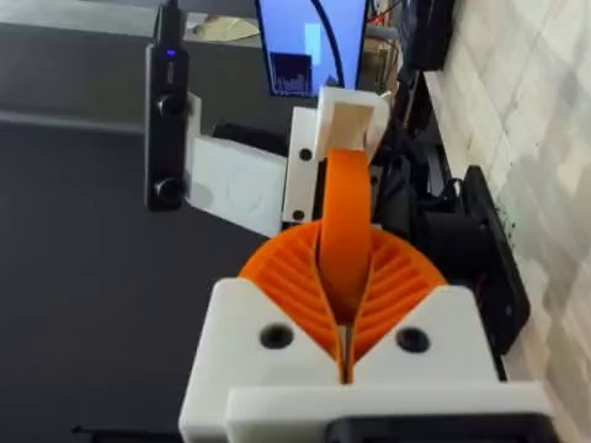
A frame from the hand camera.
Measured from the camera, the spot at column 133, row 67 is 3068 mm away.
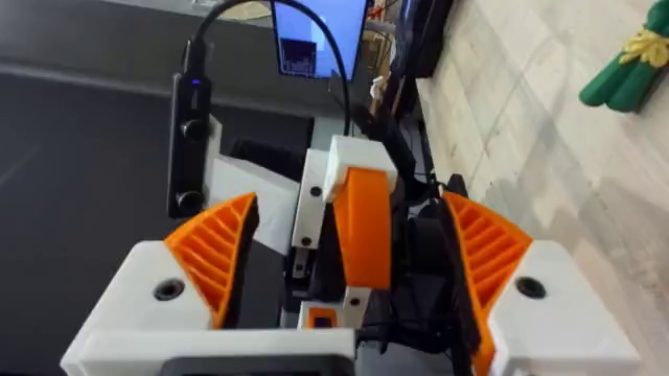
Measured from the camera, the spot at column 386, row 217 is 182 mm away.
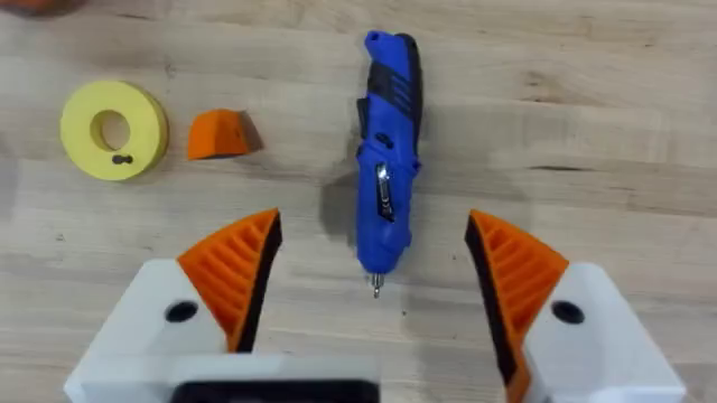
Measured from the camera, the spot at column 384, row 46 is 335 mm away.
